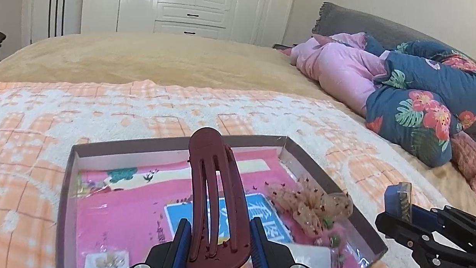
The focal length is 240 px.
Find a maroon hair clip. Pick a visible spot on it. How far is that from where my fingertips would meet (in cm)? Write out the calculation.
Where the fingertips would meet: pixel (218, 231), depth ≈ 13.1 cm
Maroon hair clip: pixel (211, 260), depth ≈ 10.5 cm
Ahead = object depth - fingertip depth = 10.5 - 13.1 = -2.6 cm
Right of the fingertips ≈ -0.3 cm
Down from the fingertips ≈ 0.8 cm
Distance = √(ahead² + right² + down²) = √((-2.6)² + (-0.3)² + 0.8²) = 2.7 cm
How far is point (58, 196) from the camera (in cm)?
21.5
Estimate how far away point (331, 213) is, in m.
0.24
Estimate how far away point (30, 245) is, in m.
0.16
